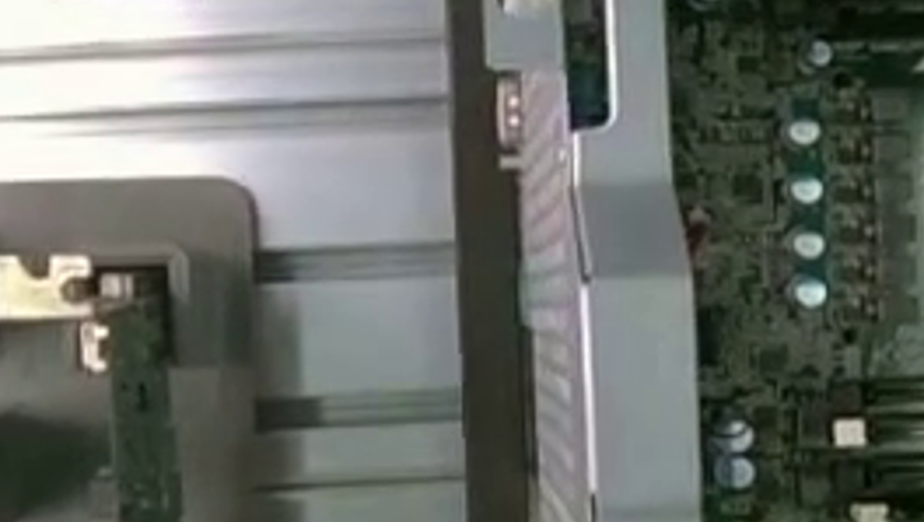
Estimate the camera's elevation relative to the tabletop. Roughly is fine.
It's 375 millimetres up.
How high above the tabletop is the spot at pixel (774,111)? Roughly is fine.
It's 20 millimetres up.
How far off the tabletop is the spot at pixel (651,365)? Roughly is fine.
Its height is 168 millimetres.
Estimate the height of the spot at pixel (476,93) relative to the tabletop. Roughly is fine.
Its height is 19 millimetres.
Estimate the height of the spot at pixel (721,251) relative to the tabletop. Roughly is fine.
Its height is 18 millimetres.
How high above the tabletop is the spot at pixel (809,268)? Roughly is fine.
Its height is 19 millimetres.
